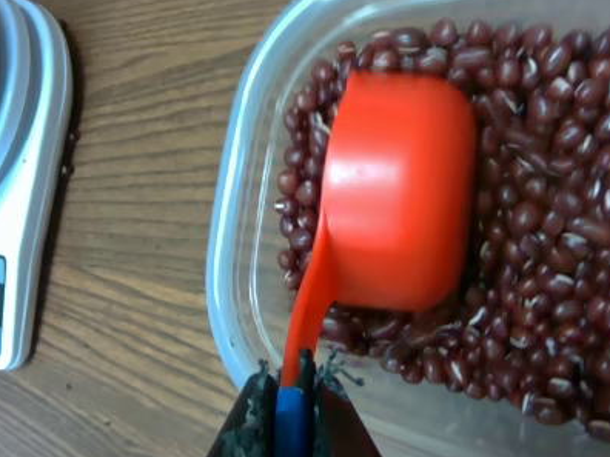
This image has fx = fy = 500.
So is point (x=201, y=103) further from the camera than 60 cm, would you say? no
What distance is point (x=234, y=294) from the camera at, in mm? That's 124 mm.
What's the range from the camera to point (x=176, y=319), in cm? 22.9 cm or so.
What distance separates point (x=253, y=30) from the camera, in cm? I'd estimate 23.4 cm.
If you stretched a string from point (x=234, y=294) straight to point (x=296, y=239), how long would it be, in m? 0.022 m
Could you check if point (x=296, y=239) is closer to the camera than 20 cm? yes
